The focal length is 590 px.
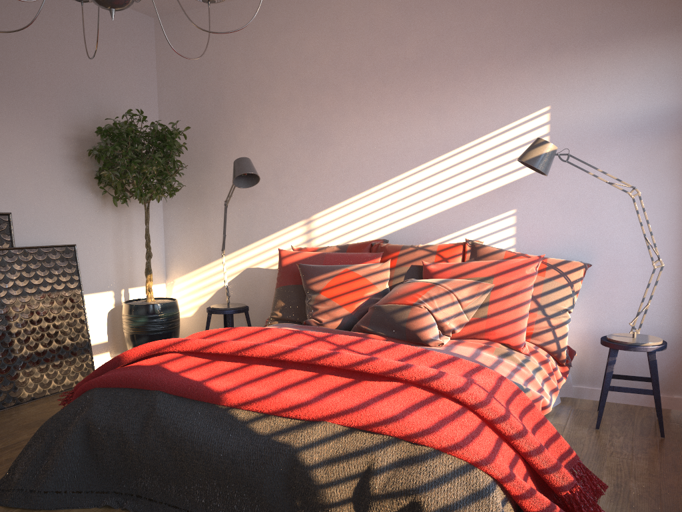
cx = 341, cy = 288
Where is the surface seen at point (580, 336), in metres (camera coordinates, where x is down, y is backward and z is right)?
(0.31, -3.79, 1.54)

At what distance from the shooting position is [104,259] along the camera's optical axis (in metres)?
4.73

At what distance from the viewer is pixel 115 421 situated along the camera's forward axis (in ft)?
8.01

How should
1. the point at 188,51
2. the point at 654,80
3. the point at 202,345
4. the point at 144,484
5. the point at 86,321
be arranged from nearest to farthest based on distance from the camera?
the point at 144,484 < the point at 202,345 < the point at 654,80 < the point at 86,321 < the point at 188,51

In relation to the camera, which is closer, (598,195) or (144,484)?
(144,484)

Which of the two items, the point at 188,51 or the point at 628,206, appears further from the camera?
the point at 188,51

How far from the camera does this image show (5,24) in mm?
3924

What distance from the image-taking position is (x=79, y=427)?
98.3 inches

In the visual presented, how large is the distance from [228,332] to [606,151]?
2511mm

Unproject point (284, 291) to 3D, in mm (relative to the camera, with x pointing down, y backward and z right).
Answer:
(21, -3921, -374)

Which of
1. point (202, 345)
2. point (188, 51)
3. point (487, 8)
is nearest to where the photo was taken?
point (202, 345)

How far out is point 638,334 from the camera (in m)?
3.38

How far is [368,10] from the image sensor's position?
165 inches

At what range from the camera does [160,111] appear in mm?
5170

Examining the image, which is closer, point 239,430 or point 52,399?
point 239,430

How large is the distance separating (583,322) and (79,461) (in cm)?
299

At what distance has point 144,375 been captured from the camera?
100 inches

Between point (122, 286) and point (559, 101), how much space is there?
3.60m

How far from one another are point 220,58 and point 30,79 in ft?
4.71

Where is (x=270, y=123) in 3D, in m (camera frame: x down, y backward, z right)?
(-1.30, -4.67, -0.56)

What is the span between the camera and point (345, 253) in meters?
4.00

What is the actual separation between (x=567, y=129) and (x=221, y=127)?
8.90ft

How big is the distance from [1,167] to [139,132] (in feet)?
3.09
